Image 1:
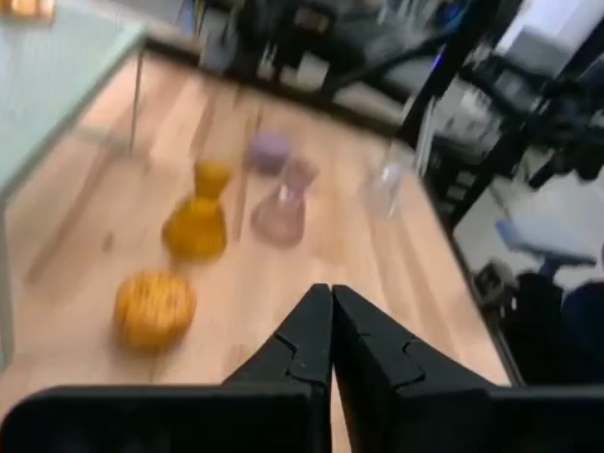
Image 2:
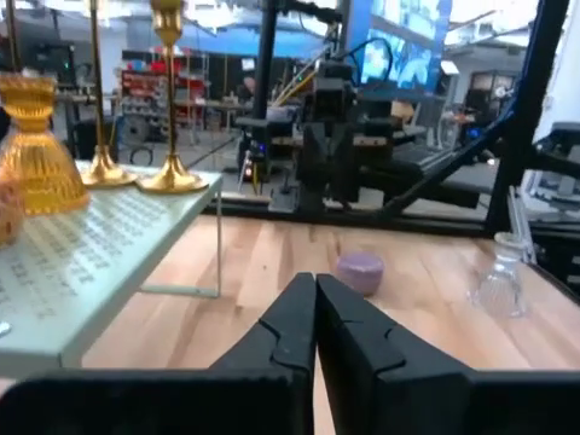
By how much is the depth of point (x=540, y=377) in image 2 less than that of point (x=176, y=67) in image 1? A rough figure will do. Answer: 52 centimeters
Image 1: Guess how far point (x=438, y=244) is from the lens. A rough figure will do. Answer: 49 centimeters
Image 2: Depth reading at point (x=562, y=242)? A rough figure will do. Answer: 72 centimeters
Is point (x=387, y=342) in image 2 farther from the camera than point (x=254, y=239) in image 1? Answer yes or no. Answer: no
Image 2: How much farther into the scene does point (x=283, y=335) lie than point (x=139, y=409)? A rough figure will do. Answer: 3 centimeters
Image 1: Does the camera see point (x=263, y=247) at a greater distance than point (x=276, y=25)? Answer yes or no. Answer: no
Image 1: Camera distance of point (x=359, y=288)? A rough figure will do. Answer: 40 centimeters
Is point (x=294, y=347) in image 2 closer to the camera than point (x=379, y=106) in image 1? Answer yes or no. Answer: yes
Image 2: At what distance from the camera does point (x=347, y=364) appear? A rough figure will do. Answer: 7 centimeters
